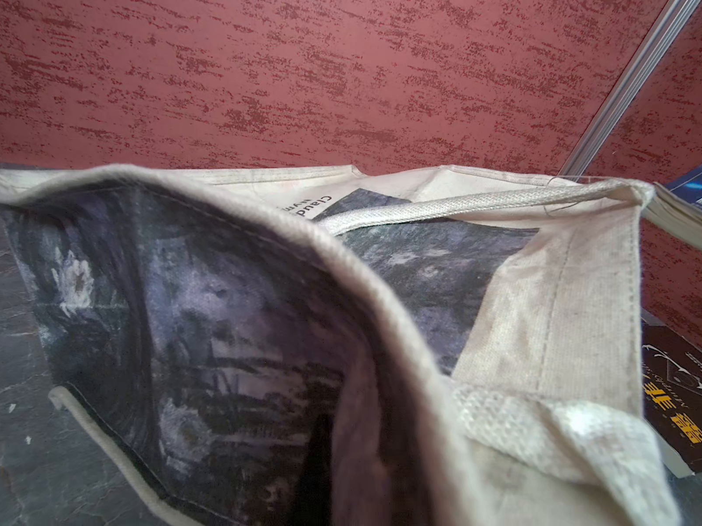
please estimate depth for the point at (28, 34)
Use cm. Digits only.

34.9

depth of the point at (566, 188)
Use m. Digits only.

0.174

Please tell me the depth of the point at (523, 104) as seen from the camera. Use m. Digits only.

0.628

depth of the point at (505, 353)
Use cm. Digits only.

9.6

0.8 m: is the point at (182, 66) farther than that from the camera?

no

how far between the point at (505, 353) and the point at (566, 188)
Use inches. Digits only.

4.9

